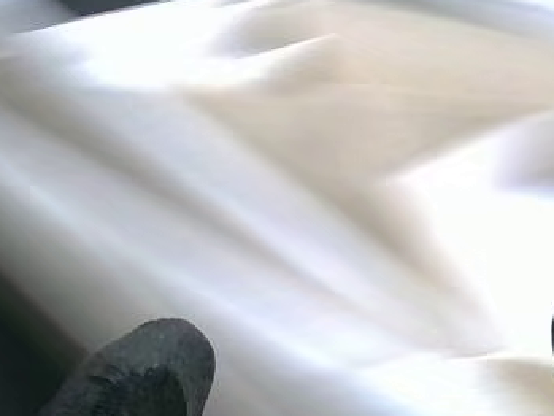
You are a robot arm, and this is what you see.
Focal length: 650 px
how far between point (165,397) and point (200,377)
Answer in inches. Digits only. 0.6
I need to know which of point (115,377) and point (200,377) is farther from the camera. point (200,377)
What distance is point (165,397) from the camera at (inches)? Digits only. 3.2
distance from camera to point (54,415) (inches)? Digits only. 2.7
